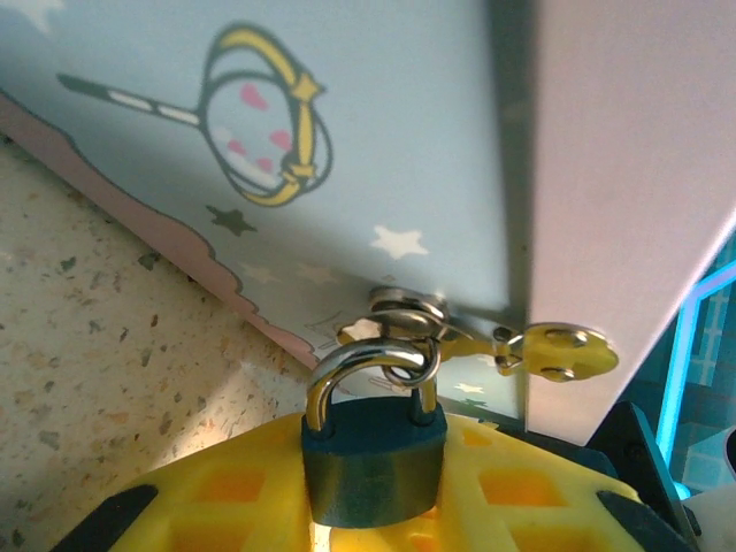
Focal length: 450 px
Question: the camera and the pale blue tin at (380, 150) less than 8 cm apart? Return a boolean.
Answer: true

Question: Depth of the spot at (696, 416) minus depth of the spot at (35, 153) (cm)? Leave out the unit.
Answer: 45.6

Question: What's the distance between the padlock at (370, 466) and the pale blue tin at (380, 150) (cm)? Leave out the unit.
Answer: 5.1

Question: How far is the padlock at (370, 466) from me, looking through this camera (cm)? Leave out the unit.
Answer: 7.1

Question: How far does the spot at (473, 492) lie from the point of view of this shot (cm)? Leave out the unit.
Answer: 6.2

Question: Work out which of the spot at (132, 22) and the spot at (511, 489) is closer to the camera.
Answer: spot at (132, 22)

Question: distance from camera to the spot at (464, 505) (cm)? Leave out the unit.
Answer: 6.2

